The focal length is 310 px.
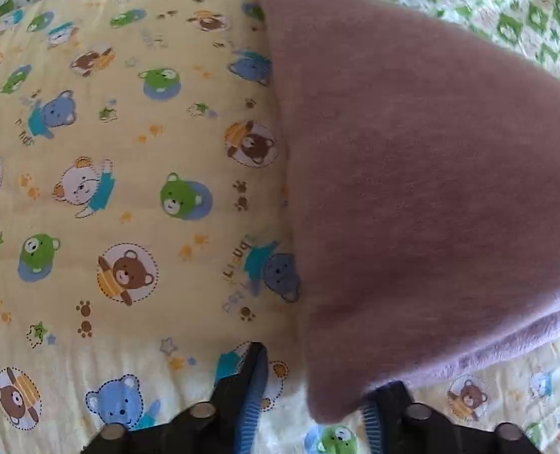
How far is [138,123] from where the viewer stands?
7.81 inches

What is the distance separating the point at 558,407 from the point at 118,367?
389 mm

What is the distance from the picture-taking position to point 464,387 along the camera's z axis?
183 mm

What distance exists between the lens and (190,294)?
17.6 centimetres

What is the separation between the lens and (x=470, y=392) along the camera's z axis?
0.181 metres

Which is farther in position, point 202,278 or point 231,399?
point 202,278

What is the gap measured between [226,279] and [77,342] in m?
0.102

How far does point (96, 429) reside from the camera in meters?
0.128

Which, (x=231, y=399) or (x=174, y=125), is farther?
(x=174, y=125)

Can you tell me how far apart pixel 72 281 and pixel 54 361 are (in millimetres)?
51

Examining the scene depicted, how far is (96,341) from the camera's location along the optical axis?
0.151 m

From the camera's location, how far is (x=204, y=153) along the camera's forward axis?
0.670 ft

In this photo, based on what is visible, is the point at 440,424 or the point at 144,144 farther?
the point at 144,144

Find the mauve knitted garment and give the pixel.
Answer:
(443,197)

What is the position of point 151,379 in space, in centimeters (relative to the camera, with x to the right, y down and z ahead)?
(-7.6, 8.4, 15.1)

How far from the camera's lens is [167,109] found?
20.7cm

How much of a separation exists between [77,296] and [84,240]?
3.5cm

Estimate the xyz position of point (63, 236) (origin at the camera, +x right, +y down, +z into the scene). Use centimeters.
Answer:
(-13.9, 0.0, 16.5)
